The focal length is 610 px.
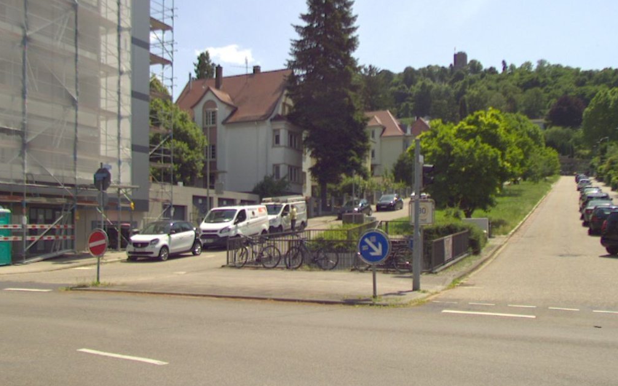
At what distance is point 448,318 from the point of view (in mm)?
9711

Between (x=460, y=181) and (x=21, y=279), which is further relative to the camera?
(x=460, y=181)

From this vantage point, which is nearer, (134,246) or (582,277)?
(582,277)

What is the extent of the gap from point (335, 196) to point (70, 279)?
43.2 meters

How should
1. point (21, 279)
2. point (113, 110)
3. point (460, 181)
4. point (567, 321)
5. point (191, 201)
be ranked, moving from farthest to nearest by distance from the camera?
point (191, 201), point (460, 181), point (113, 110), point (21, 279), point (567, 321)

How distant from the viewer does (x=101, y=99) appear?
2665cm

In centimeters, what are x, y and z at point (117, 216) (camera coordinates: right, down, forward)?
(-867, 103, 2728)

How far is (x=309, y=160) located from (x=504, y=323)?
53384 mm

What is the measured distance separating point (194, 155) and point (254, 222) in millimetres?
19941

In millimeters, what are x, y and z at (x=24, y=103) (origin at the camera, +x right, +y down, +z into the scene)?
(-10892, -3334, 23081)

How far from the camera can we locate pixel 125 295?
13054mm

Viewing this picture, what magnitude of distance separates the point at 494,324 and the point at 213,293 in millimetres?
6159

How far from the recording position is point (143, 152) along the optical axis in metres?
32.5

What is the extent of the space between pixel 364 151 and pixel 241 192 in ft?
37.3

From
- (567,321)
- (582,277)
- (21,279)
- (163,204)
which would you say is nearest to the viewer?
(567,321)

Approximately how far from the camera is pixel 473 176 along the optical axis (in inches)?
1311

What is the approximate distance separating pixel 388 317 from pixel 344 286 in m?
3.33

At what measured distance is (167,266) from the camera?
76.2ft

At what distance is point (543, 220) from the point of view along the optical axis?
4385 cm

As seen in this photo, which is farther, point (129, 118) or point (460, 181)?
point (460, 181)

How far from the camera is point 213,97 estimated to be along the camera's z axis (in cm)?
5484

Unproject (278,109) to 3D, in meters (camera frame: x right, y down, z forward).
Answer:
(-2.83, -7.34, 55.65)

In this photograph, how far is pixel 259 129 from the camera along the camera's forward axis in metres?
53.4
